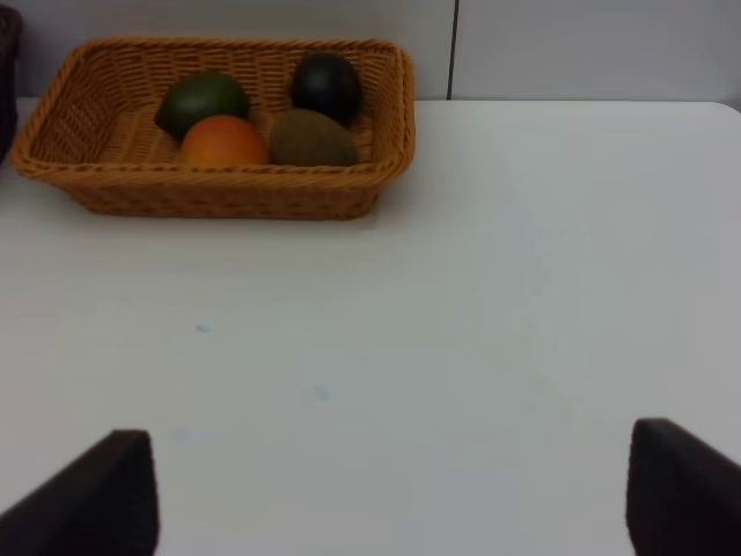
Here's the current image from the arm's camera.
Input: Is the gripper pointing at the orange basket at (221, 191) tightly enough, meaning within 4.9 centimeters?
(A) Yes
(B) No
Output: (B)
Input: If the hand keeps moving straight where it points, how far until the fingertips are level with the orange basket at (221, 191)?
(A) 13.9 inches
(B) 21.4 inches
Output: (A)
